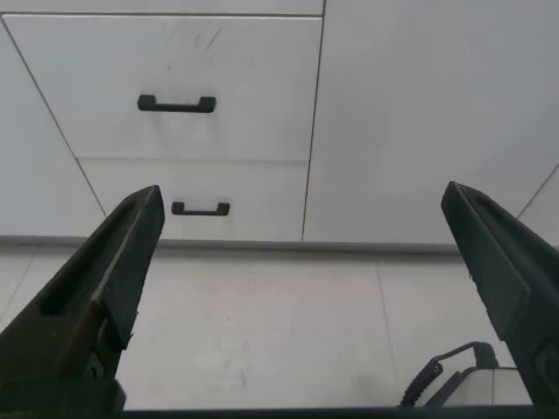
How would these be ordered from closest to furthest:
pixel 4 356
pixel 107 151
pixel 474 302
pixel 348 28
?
pixel 4 356
pixel 348 28
pixel 107 151
pixel 474 302

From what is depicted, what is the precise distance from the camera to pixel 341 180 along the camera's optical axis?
2.026 feet

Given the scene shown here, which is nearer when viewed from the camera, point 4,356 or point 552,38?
point 4,356

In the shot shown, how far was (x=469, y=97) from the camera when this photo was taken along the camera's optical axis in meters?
0.50

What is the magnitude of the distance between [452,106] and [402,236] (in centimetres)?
29.3

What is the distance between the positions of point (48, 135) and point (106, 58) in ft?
0.56

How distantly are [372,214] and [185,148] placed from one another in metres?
0.34

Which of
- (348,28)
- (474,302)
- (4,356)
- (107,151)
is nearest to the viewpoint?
(4,356)

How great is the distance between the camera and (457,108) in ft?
1.69

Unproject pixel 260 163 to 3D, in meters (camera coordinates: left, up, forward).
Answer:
(0.032, 0.071, 0.590)

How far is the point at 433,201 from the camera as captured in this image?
659mm

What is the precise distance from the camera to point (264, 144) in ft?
1.84

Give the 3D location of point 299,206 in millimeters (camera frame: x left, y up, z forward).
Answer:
(-33, 5, 667)

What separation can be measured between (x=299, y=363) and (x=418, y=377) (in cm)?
20.7

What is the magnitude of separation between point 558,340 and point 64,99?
57.1 cm

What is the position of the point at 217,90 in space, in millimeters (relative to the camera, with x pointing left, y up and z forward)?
(82, 155, 493)

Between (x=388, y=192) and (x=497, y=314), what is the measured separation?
55.9 cm

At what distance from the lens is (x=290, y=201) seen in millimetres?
656

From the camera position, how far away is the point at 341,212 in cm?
67.9

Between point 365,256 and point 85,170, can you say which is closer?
point 85,170

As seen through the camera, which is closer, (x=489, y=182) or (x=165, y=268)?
(x=489, y=182)

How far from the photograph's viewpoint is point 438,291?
800mm

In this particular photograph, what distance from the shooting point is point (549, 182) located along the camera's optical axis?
24.71 inches
